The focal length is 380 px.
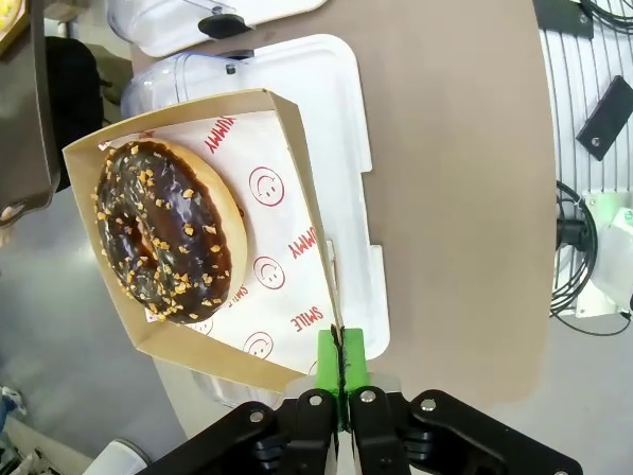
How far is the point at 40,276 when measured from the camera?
2.083m

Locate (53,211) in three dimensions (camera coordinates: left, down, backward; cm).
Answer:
(152.8, -15.6, -186.9)

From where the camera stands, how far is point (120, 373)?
6.936 ft

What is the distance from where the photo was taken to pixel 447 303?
1.734ft

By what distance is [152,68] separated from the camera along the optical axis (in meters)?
0.345

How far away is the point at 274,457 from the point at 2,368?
4.389 meters

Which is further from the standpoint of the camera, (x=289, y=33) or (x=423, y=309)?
(x=423, y=309)

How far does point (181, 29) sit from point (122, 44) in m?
1.348

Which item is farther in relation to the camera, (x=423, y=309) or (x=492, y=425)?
(x=423, y=309)

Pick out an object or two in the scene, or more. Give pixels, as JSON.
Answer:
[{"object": "open brown cardboard box", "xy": [305, 185]}]

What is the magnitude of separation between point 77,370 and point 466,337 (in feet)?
8.921

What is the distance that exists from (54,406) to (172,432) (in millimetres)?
1461

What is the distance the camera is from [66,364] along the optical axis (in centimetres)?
229.8

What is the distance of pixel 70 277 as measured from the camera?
198.4 centimetres

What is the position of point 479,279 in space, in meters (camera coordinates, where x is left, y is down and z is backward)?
(-0.230, 0.058, -0.505)

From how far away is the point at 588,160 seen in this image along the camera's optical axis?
0.533 metres

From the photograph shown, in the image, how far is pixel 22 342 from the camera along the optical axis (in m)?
2.453

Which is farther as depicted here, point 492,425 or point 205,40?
point 205,40
